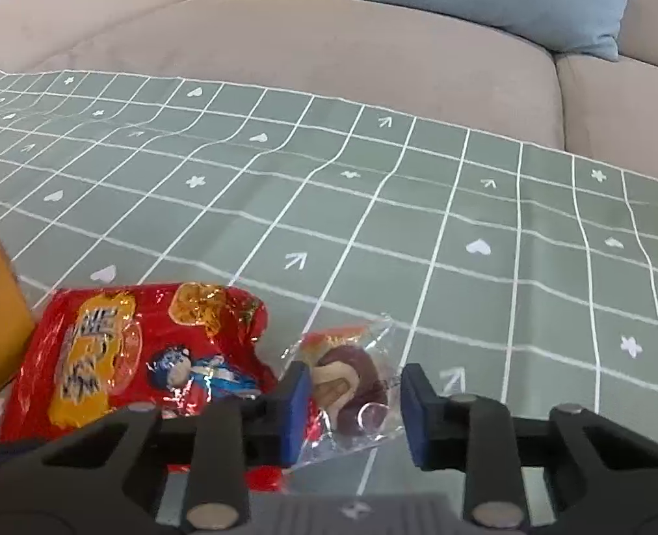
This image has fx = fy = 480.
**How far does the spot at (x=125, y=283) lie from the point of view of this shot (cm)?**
roughly 24.6 centimetres

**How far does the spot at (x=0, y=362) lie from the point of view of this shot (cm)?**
roughly 18.5 centimetres

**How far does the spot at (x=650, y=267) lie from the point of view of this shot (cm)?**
roughly 26.9 centimetres

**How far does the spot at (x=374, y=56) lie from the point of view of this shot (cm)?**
roughly 50.2 centimetres

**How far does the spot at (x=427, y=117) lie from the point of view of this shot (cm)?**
roughly 41.6 centimetres

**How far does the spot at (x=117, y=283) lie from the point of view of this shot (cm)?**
roughly 24.6 centimetres

